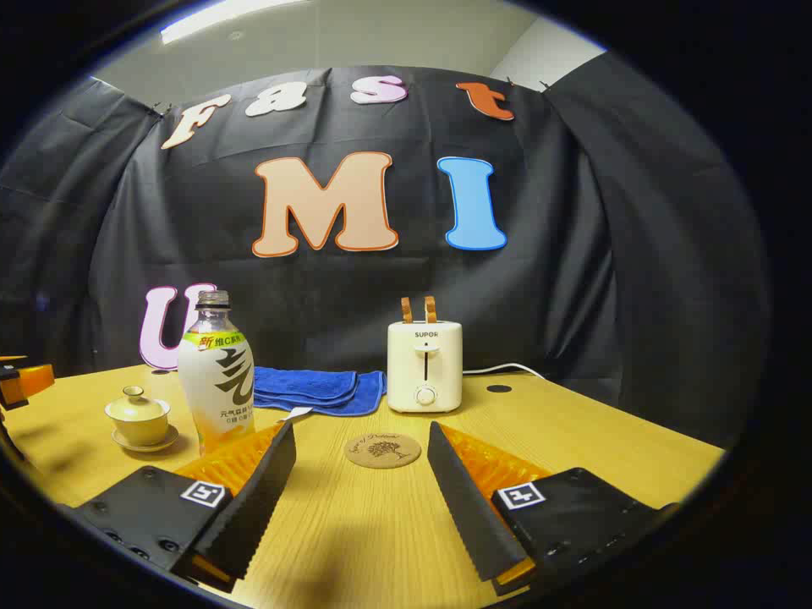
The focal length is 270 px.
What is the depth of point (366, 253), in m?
0.695
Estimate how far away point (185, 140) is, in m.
0.688
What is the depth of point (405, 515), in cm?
17.9
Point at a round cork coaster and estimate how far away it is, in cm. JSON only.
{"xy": [381, 451], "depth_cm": 31.1}
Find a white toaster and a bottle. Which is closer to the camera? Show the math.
White toaster: pixel (422, 343), depth ≈ 44.9 cm
Bottle: pixel (216, 358), depth ≈ 18.4 cm
Comparison: 18.4 < 44.9
Answer: bottle
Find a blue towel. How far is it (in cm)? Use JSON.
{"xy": [370, 381], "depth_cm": 61.5}
